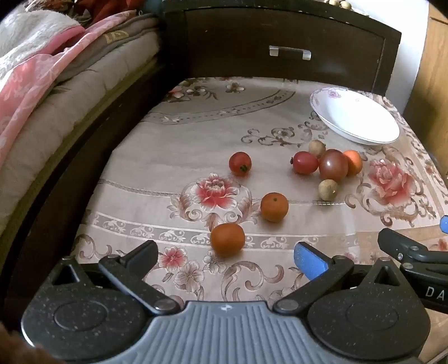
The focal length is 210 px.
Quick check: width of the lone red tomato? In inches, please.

1.1

